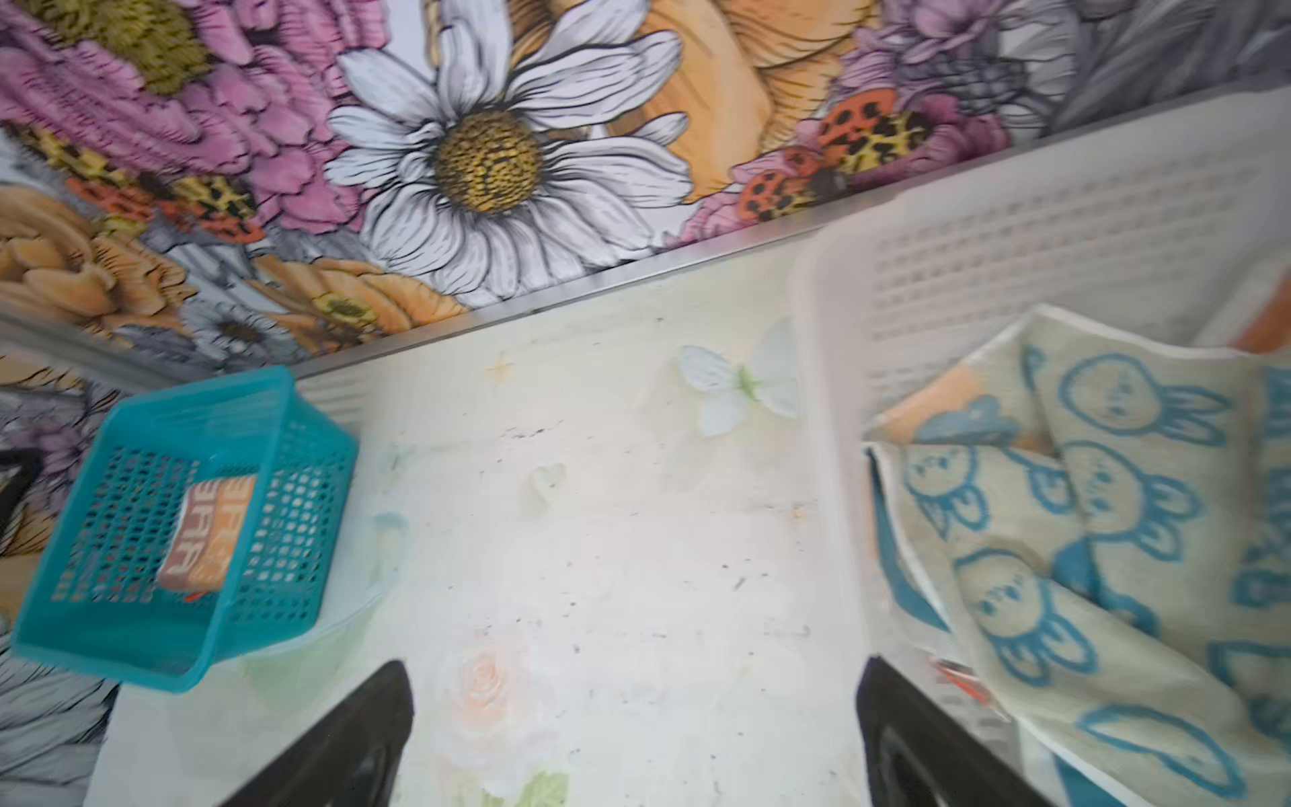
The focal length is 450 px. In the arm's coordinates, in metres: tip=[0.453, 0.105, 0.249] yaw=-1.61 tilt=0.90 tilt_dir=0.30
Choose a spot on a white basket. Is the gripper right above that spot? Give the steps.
White basket: at (979, 244)
Spot straight below the gripper: (768, 634)
Error right in the picture ≈ 0.145 m
Error up in the picture ≈ 0.193 m
Picture right, in the arm's axes = (cos(yaw), sin(yaw)) = (cos(-1.61), sin(-1.61)) = (-0.039, -0.999)
Picture up, in the arm's axes = (-sin(yaw), cos(yaw)) = (0.999, -0.039)
Move = error right × picture right + error up × picture up = 0.145 × (-0.039, -0.999) + 0.193 × (0.999, -0.039) = (0.187, -0.152) m
Target = tip + move = (0.453, 0.105) + (0.187, -0.152) = (0.640, -0.047) m
Distance to move = √(0.187² + (-0.152)²) = 0.241 m
Lined up (within 0.02 m)? 0.241 ≥ 0.02, so no
